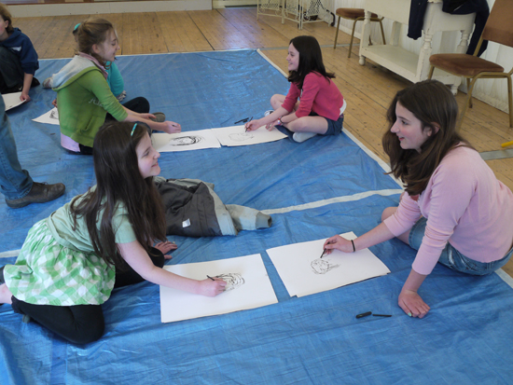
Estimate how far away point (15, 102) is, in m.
3.201
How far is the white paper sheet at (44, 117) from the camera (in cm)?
297.9
